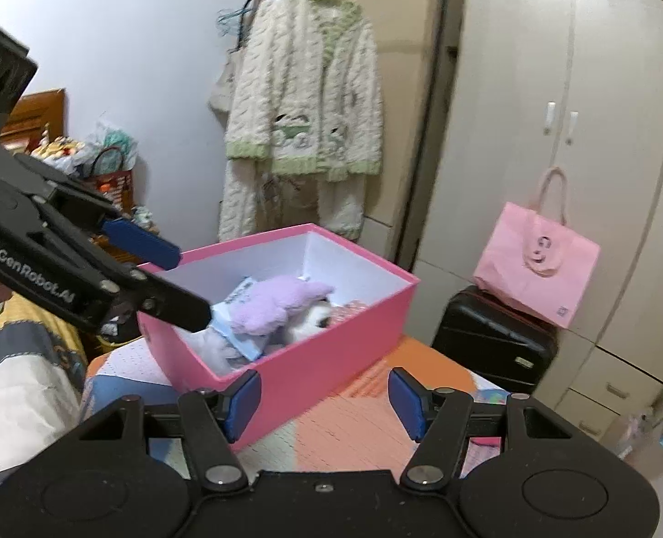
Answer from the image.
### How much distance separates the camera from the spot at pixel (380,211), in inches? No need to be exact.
54 inches

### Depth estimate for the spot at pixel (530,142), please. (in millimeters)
841 millimeters

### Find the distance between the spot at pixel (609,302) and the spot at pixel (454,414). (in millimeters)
1084 millimeters

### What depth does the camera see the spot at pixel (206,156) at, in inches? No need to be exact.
59 inches

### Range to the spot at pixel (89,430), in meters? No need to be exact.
0.06 meters

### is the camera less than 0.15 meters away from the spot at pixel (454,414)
Yes

